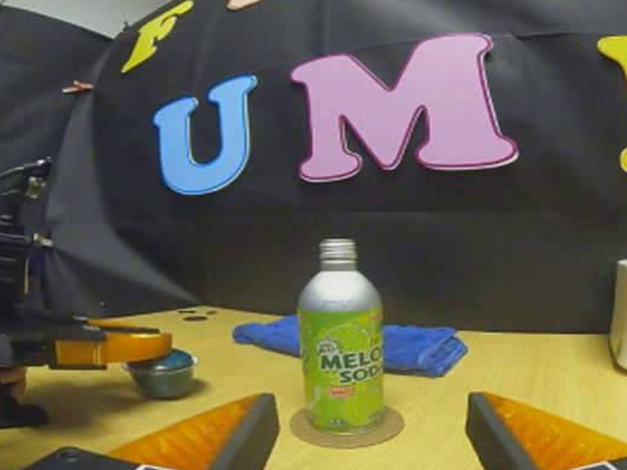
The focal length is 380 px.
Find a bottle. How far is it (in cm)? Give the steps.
Position in the image: (339, 298)
Opposite edges: (301, 337), (382, 335)
Apparent size = sqrt((382 - 301)^2 + (337 - 335)^2) = 81 px
Real size ≈ 6.0 cm
Distance from the camera = focal length * real size / apparent size = 380 * 6.0 / 81 = 28.1 cm
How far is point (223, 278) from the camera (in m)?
0.778
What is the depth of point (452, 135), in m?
0.543
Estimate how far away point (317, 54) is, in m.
0.598
